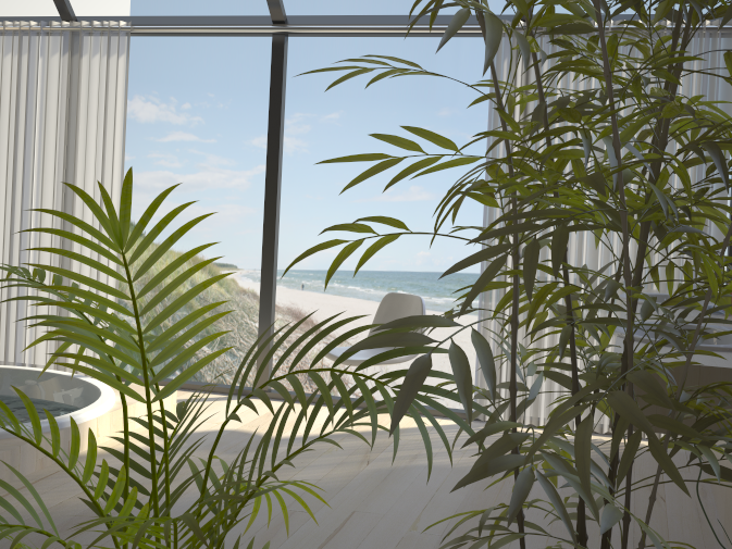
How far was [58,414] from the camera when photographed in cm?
477

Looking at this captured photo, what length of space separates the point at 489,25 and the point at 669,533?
286 centimetres

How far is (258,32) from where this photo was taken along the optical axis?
5248 millimetres

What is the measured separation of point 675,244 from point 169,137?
11.3 metres

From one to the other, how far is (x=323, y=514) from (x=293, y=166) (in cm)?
1224

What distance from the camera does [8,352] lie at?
19.0 ft

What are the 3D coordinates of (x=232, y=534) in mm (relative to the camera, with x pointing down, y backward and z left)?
(866, -3287, 447)

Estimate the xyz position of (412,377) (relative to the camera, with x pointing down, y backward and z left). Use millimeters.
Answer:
(117, -1102, -53)

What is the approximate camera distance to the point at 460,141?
15.4 metres

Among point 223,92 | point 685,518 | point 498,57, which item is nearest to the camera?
point 685,518

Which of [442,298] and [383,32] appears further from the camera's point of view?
[442,298]

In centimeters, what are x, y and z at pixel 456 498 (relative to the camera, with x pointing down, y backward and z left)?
(87, -379, -35)

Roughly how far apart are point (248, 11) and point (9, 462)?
1240 centimetres

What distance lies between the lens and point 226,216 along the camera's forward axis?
1531 centimetres

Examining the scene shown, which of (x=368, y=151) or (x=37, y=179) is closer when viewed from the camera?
(x=37, y=179)

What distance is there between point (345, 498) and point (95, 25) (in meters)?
3.27

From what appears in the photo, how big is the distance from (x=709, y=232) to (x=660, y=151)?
362 centimetres

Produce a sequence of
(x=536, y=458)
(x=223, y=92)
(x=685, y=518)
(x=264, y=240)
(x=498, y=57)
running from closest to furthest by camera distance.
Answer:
(x=536, y=458) → (x=685, y=518) → (x=498, y=57) → (x=264, y=240) → (x=223, y=92)

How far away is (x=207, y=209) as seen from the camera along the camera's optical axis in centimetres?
1519

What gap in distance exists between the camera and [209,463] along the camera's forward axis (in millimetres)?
1469

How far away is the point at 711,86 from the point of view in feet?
15.2

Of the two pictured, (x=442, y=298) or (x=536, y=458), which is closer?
(x=536, y=458)

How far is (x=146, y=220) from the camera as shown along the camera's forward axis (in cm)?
129
